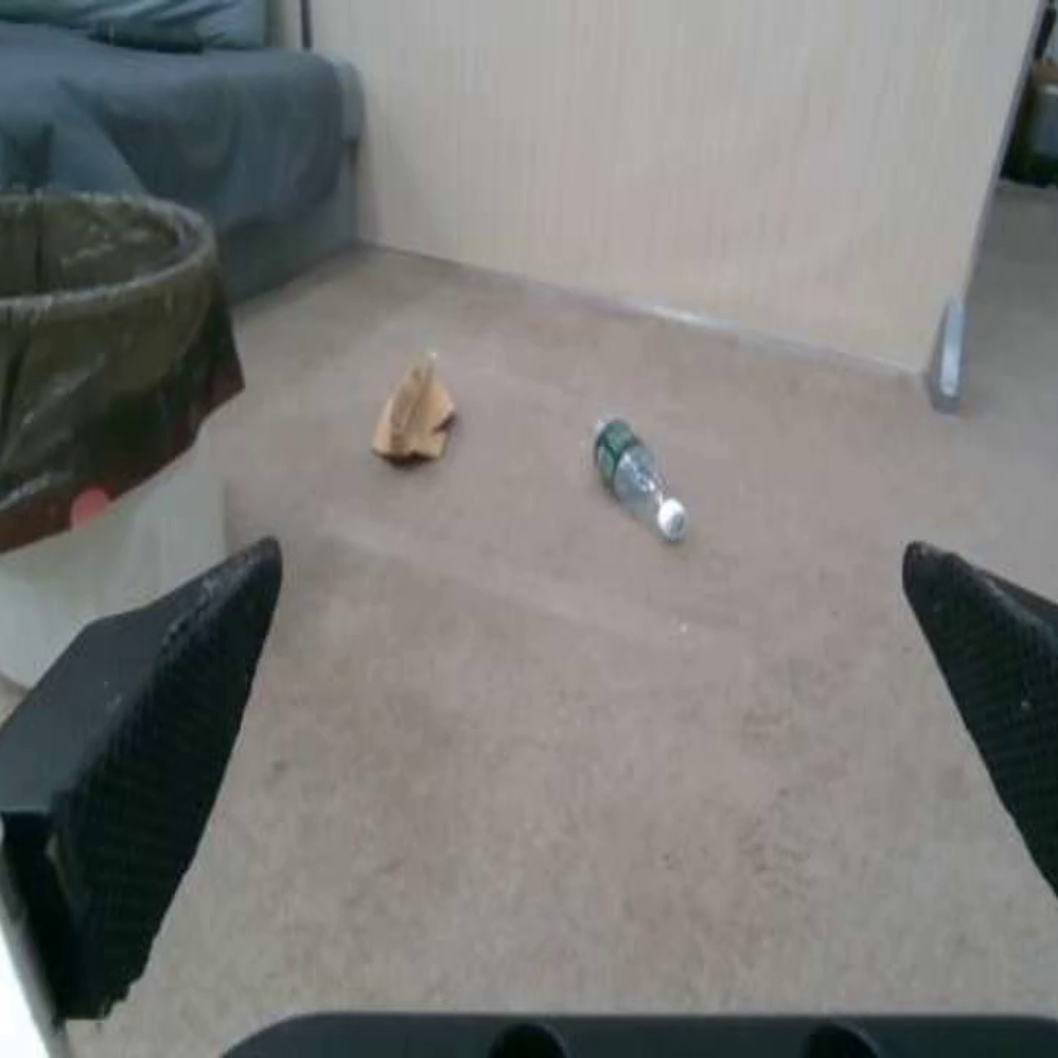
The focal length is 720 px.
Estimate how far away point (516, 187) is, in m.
1.45
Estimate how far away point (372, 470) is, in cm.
83.5
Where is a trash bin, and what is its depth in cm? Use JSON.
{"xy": [43, 410], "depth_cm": 46.0}
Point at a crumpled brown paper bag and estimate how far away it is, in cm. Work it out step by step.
Position in the image: (415, 413)
Endpoints: (388, 399), (451, 421)
Size in pixels = √((451 − 388)² + (421 − 399)²) = 67 px
True size ≈ 8.4 cm
Depth = focal length × true size / size in pixels = 720 × 8.4 / 67 = 90.3 cm
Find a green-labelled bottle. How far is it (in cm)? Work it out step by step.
Position in the image: (637, 476)
Endpoints: (600, 423), (671, 543)
Size in pixels = √((671 − 600)² + (543 − 423)²) = 139 px
True size ≈ 15.3 cm
Depth = focal length × true size / size in pixels = 720 × 15.3 / 139 = 79.3 cm
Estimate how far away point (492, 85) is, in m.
1.40
